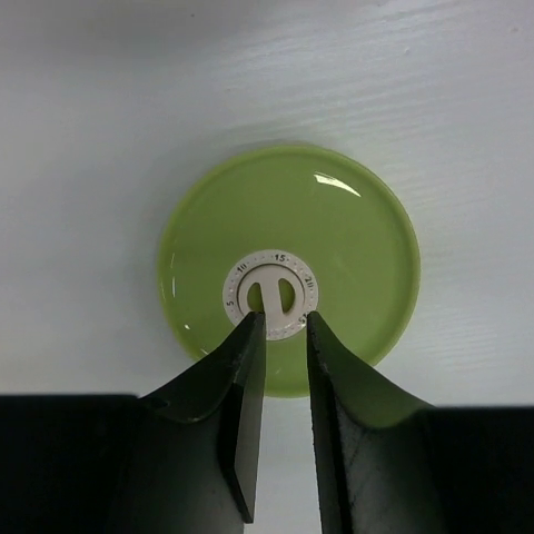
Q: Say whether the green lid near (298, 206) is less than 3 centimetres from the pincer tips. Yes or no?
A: No
